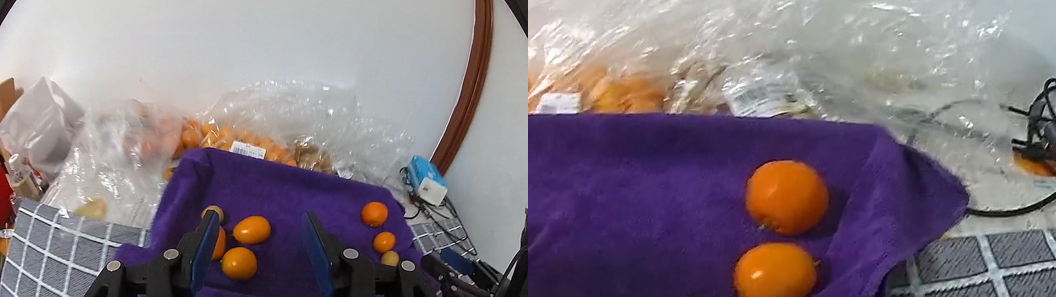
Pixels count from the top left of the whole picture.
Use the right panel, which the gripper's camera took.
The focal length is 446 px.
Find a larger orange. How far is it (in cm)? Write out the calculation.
Pixel: (787, 196)
Edge pixels: (751, 176), (823, 217)
Size in pixels = √((823 - 751)² + (217 - 176)²) = 83 px
Physical size ≈ 4.3 cm
Distance from the camera = focal length · physical size / size in pixels = 446 · 4.3 / 83 = 23.1 cm
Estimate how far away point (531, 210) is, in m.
0.27
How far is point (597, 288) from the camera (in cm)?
21.5
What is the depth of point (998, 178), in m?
0.28
